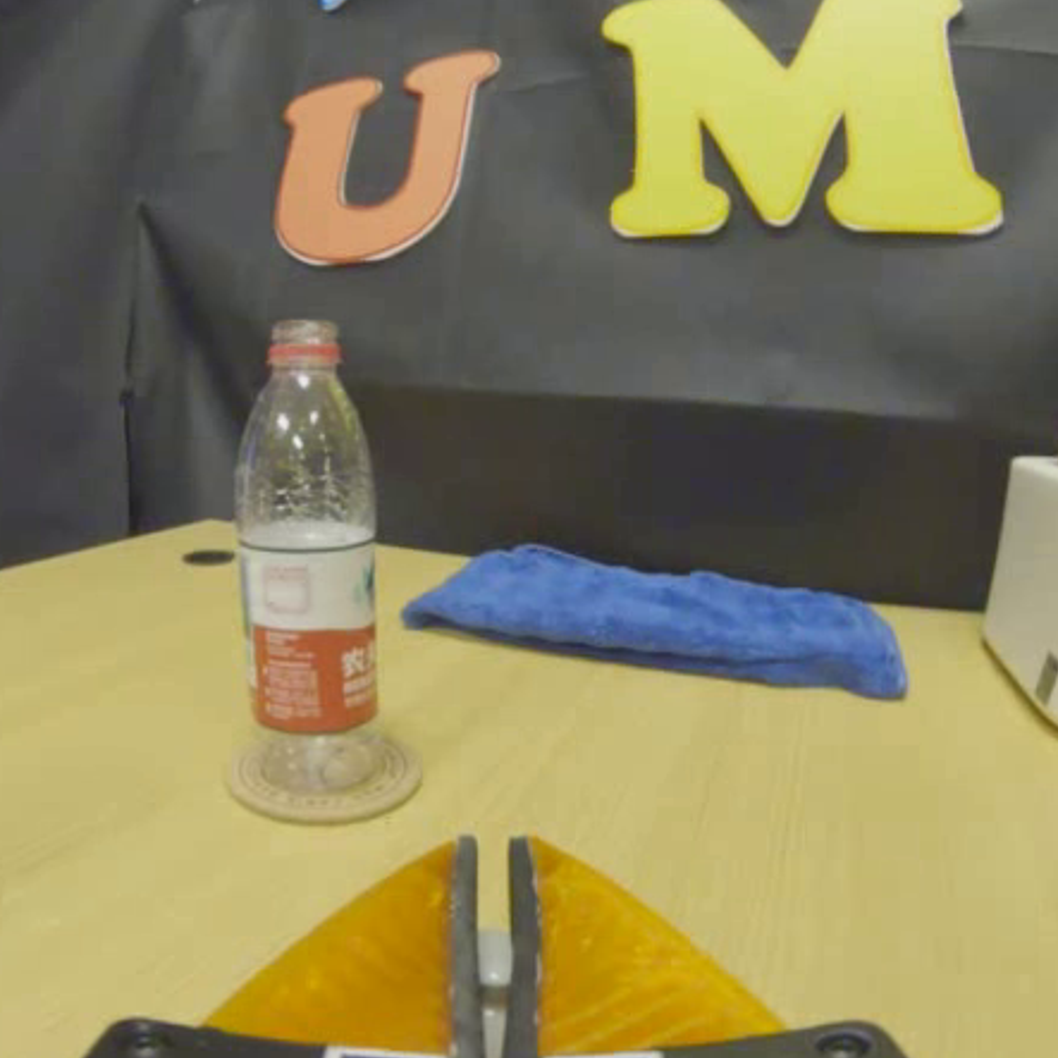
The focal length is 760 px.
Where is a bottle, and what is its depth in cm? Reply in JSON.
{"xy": [302, 469], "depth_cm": 28.8}
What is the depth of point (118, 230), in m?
0.93
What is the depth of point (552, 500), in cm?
74.0
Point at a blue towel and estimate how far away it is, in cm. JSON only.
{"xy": [717, 624], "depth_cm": 52.1}
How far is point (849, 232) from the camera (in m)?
0.56
